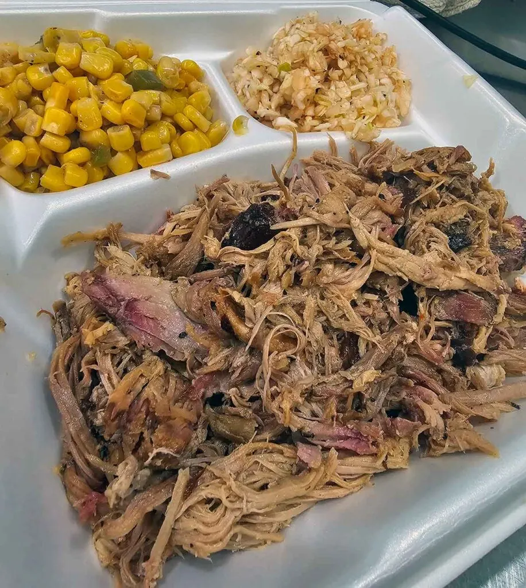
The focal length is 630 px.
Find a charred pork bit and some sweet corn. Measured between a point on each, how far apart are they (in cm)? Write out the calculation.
Charred pork bit: pixel (144, 312), depth: about 19.1 cm
Sweet corn: pixel (154, 156), depth: about 22.6 cm
Difference in the image plane: about 5.5 cm
Depth difference = 22.6 - 19.1 = 3.5 cm
Total distance = sqrt(difference in the image plane^2 + depth difference^2) = sqrt(5.5^2 + 3.5^2) = 6.5 cm
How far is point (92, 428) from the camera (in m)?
0.184
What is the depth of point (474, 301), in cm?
19.7
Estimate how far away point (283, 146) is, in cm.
23.8
